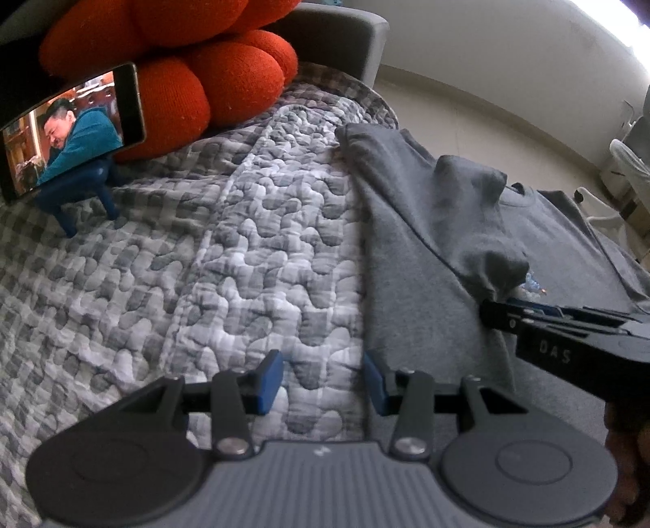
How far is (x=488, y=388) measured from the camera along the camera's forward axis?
0.085 m

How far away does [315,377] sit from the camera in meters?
0.167

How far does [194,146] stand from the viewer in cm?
28.0

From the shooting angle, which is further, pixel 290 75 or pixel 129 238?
pixel 290 75

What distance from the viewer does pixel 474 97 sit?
152.2 centimetres

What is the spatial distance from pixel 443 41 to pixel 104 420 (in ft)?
7.044

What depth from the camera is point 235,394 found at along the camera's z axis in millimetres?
87

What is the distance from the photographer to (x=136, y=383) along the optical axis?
16.4 cm

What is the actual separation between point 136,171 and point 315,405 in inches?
11.57

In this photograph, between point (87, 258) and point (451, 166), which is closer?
point (87, 258)

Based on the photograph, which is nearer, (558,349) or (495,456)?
(495,456)

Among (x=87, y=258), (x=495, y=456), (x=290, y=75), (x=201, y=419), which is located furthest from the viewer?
(x=290, y=75)

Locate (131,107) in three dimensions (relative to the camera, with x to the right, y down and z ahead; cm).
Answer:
(-16.0, -15.1, 18.6)

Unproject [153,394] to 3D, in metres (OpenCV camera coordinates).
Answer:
(-0.053, 0.034, 0.081)

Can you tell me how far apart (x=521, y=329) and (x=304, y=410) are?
5.05 inches

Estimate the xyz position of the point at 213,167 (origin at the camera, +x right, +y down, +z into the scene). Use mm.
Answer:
(-110, -121, 281)

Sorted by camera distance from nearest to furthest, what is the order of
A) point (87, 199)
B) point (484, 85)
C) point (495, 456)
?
point (495, 456), point (87, 199), point (484, 85)

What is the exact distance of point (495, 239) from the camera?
0.737 feet

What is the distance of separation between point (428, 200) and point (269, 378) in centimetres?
20.9

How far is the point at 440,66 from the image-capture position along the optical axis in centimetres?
145.4

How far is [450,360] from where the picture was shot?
0.580 ft

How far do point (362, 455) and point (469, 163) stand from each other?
294 millimetres

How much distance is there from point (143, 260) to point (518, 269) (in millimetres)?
298
